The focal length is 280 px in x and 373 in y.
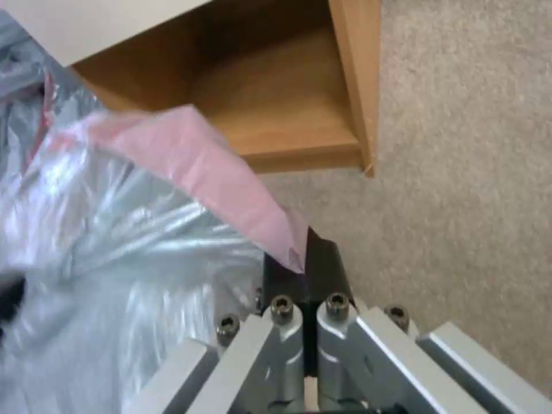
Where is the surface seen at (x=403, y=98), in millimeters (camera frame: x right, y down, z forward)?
(221, -144, 481)

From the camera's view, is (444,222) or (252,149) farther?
(252,149)

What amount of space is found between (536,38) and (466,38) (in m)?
0.092

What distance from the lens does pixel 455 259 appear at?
0.367 meters

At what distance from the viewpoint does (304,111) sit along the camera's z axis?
48.0 centimetres

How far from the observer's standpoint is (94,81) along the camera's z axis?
1.414 ft

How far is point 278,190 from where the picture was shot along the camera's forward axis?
521mm

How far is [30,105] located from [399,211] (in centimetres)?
98.0

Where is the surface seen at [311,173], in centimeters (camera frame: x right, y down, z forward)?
(6.3, -4.7, 50.3)

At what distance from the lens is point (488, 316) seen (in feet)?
1.093

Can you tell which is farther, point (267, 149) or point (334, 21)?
point (267, 149)

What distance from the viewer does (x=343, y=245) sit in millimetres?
433

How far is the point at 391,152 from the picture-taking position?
455 millimetres

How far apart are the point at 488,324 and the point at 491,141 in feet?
0.652

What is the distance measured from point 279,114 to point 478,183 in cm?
31.8

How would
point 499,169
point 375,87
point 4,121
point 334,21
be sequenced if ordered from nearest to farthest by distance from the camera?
point 334,21, point 499,169, point 375,87, point 4,121

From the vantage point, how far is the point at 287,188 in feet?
1.690

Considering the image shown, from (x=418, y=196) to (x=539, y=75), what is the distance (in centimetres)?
22.3

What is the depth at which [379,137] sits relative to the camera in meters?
0.474

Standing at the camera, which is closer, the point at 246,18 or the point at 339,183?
the point at 339,183

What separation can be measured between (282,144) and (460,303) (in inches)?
12.10

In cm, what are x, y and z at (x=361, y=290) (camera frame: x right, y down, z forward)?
(12.3, 8.9, 40.0)

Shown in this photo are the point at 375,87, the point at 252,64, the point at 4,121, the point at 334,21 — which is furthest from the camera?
the point at 4,121
